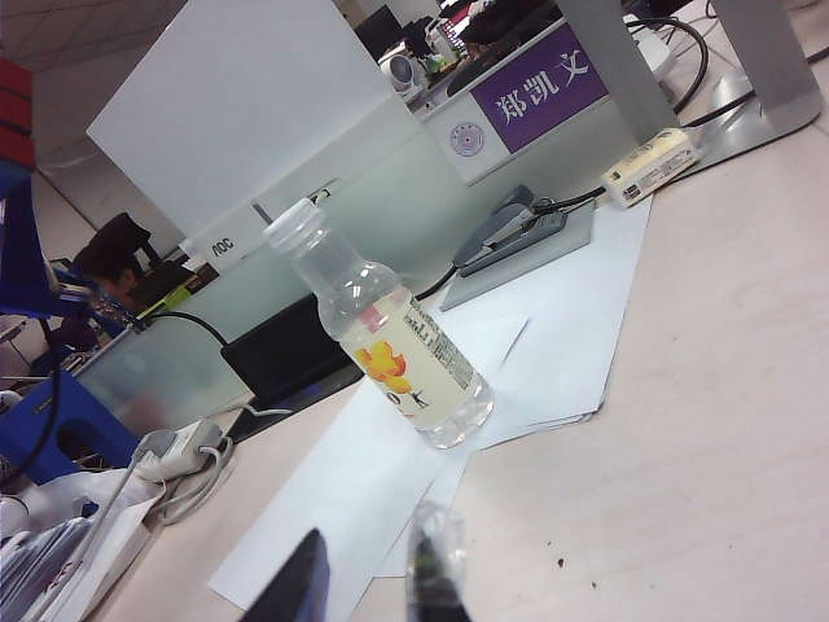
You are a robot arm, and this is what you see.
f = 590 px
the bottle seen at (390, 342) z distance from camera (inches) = 15.6
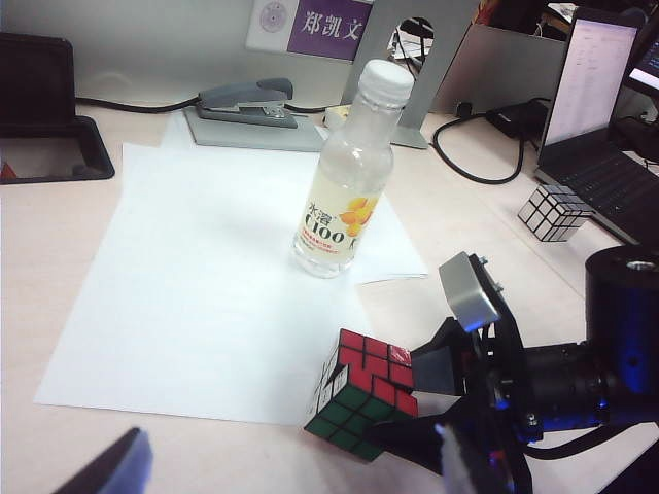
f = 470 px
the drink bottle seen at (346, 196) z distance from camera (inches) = 15.7
